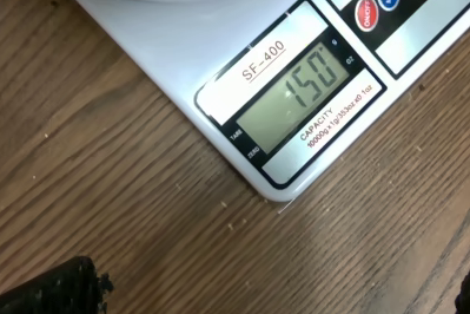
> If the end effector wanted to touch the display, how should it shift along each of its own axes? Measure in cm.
The move is 1.1 centimeters right, 2.3 centimeters up and 9.2 centimeters forward.
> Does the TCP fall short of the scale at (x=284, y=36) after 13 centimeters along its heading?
Nope
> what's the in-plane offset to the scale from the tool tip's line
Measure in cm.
Move 0.1 centimeters left and 4.1 centimeters up.
